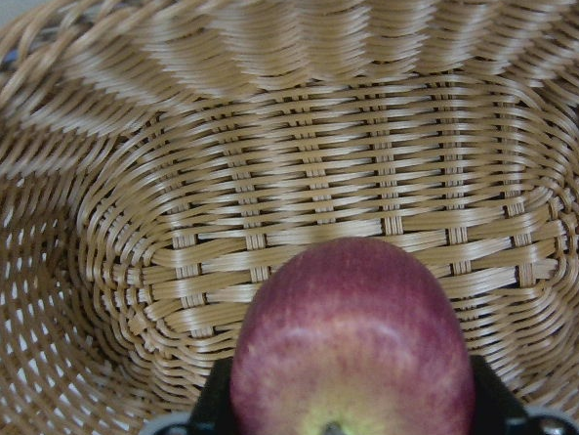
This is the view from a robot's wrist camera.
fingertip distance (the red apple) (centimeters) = 4.6
